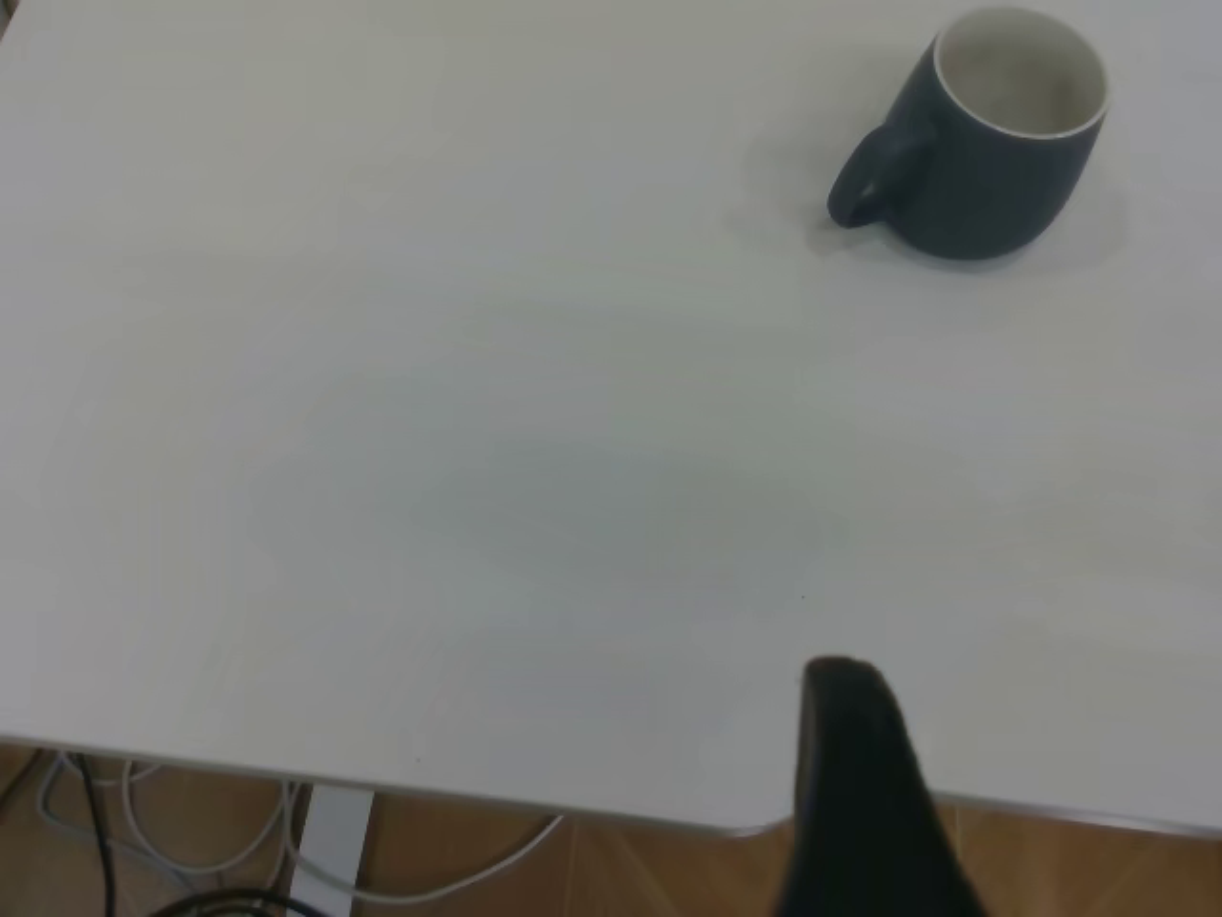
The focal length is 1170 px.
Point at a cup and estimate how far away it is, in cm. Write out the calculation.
Pixel: (974, 161)
Opposite edges: (903, 89), (1063, 204)
Size in pixels = sqrt((1063 - 903)**2 + (204 - 89)**2) = 197 px
Actual size ~ 9.0 cm
Depth = focal length * actual size / size in pixels = 1170 * 9.0 / 197 = 53.5 cm
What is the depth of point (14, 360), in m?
0.498
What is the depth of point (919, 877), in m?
0.084
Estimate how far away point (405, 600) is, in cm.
46.5
